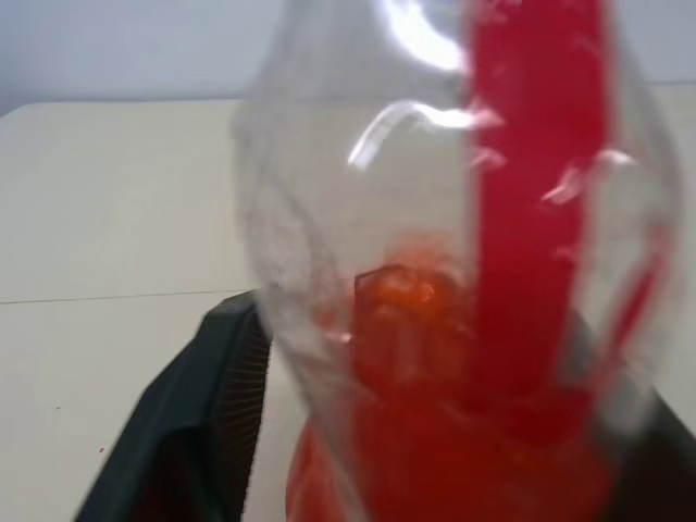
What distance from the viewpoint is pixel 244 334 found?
72 mm

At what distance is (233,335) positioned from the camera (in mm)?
72
